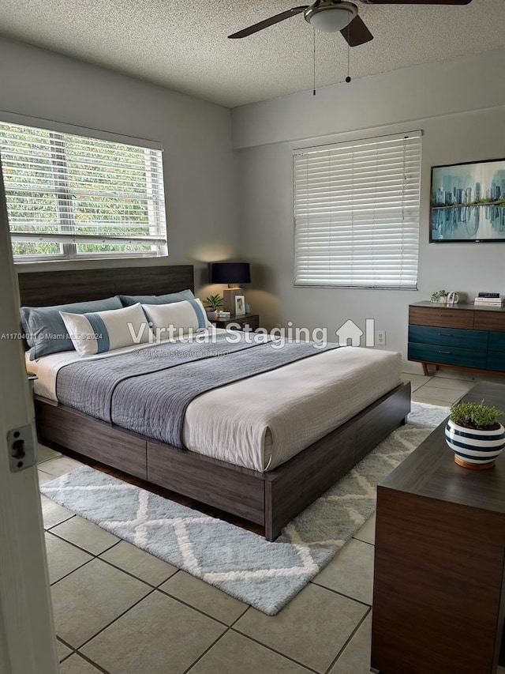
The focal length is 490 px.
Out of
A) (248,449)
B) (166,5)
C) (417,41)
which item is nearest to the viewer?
(248,449)

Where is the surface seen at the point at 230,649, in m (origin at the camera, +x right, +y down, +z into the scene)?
(-0.08, 1.10, 1.74)

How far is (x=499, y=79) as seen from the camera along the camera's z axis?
427 cm

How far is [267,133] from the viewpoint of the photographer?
5.70 m

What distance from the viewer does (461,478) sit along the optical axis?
1547 mm

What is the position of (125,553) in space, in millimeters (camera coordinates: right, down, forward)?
(-590, 1000, 2283)

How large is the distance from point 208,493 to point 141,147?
366 cm

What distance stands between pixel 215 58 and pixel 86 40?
1.08 meters

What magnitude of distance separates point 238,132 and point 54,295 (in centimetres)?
313

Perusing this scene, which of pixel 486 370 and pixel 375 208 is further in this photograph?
pixel 375 208

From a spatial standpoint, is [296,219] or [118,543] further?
[296,219]

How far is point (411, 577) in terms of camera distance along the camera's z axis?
1466 millimetres

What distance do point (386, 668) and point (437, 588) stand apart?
38cm

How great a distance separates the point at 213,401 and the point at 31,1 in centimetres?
290

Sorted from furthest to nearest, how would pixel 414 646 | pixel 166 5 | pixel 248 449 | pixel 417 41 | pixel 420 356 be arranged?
pixel 420 356
pixel 417 41
pixel 166 5
pixel 248 449
pixel 414 646

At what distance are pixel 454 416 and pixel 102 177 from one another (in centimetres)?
401

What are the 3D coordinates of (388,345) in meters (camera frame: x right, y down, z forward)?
(1.48, 0.09, 5.38)

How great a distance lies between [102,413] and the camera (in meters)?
3.05

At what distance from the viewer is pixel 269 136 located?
224 inches

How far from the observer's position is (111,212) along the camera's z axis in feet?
15.5

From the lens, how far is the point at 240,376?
305 cm

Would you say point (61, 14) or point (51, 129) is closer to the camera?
point (61, 14)

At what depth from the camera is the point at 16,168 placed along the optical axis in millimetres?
3951
